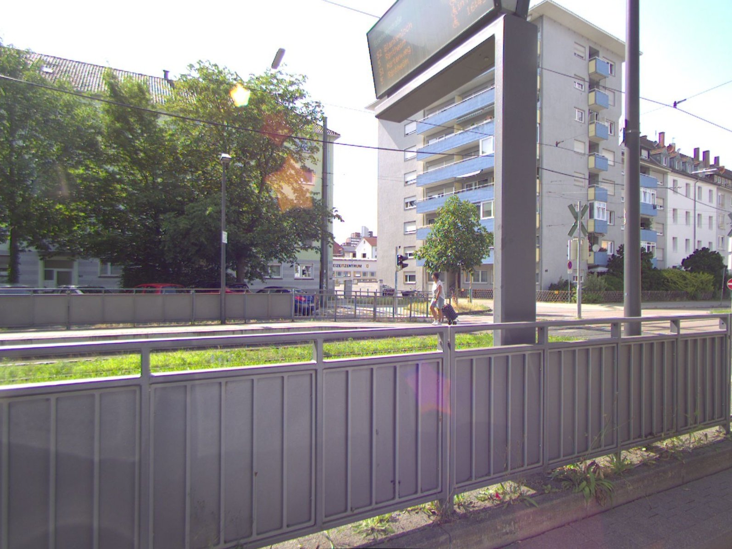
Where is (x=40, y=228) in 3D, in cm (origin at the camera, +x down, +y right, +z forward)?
(-220, -1632, 2308)

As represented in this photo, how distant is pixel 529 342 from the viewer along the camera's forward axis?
10.1m

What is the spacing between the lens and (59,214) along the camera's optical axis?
20171 mm

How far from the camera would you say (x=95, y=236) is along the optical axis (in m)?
19.3

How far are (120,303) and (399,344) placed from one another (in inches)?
288

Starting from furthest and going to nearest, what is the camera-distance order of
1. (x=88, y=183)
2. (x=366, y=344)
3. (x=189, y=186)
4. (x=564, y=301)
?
(x=564, y=301) > (x=189, y=186) > (x=88, y=183) > (x=366, y=344)

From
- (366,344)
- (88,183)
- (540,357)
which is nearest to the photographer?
(540,357)

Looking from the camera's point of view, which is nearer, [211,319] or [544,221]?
[211,319]

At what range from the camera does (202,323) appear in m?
11.5

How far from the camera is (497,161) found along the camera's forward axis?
2.76m

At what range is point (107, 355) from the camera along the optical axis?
845 centimetres

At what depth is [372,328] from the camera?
486 inches

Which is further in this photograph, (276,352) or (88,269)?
(88,269)

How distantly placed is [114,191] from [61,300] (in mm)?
15253

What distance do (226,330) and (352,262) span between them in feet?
201

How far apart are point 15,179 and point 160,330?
594 inches

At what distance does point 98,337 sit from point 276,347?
11.9 feet

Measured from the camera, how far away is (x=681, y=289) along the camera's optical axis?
40389mm

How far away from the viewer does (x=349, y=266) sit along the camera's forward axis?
2813 inches

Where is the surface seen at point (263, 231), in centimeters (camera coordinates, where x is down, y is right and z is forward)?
(-193, -480, 2120)

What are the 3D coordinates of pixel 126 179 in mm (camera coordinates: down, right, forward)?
(-4398, -11524, 22042)

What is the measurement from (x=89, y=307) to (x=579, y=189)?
3878cm

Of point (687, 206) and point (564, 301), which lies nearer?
point (564, 301)
